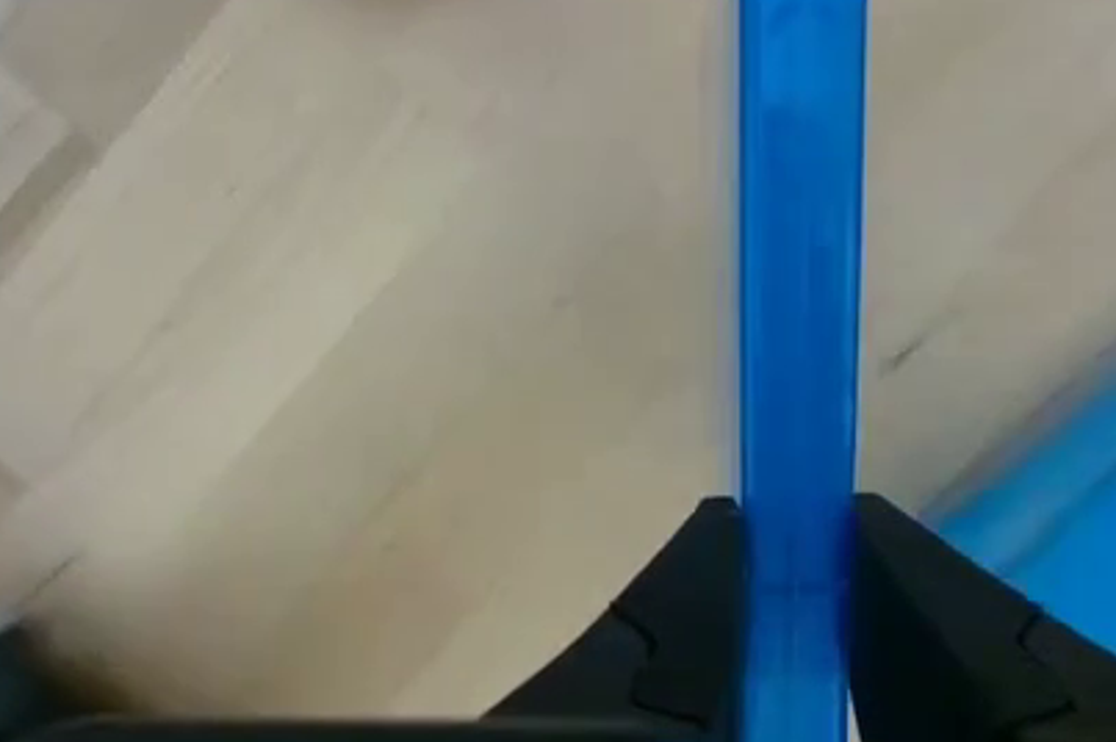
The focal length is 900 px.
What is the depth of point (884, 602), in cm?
7.9
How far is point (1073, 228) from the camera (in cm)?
31.1
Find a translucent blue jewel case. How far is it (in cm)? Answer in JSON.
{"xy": [798, 200], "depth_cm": 11.5}
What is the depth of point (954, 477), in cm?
31.9
